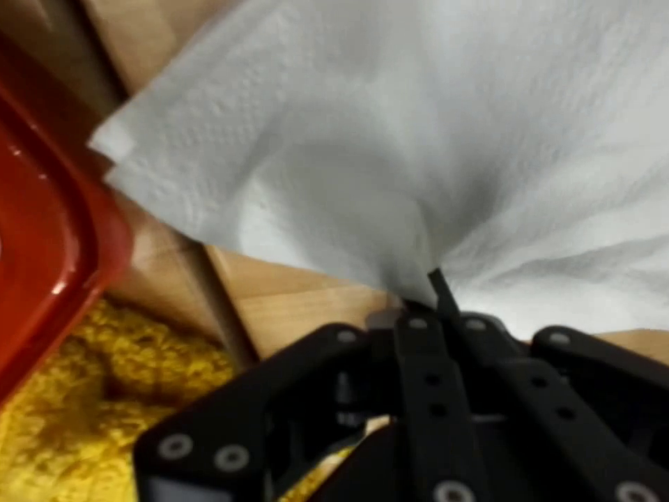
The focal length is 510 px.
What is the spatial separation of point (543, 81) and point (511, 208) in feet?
0.109

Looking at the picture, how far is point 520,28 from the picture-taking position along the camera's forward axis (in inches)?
4.84

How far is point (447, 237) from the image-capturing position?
0.484 feet

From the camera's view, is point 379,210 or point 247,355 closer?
point 379,210

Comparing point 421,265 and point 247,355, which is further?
point 247,355

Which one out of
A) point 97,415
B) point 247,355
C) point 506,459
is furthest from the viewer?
point 247,355

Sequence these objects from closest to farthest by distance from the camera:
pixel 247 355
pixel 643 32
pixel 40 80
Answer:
pixel 643 32 < pixel 40 80 < pixel 247 355

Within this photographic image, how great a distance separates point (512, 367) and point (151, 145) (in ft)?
0.353

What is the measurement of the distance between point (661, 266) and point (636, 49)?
64 millimetres

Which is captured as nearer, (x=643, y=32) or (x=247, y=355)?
(x=643, y=32)

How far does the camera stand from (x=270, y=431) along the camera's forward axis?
0.311 ft

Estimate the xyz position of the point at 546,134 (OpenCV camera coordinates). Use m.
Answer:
(0.055, -0.030, 0.133)

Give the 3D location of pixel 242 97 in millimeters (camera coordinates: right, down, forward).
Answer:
(-24, -40, 133)

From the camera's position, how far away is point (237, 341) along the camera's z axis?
8.09 inches

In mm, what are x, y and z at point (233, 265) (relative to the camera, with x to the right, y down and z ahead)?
(-35, 5, 178)

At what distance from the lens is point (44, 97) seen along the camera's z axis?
14.9 cm

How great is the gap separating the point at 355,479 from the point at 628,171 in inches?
4.28

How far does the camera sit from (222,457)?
3.38 inches

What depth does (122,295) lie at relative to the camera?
191 mm

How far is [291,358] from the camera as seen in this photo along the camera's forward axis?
11.1 centimetres

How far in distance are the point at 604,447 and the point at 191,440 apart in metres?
0.066

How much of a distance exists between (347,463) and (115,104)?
12.0 cm

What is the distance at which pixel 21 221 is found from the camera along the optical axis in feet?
0.444
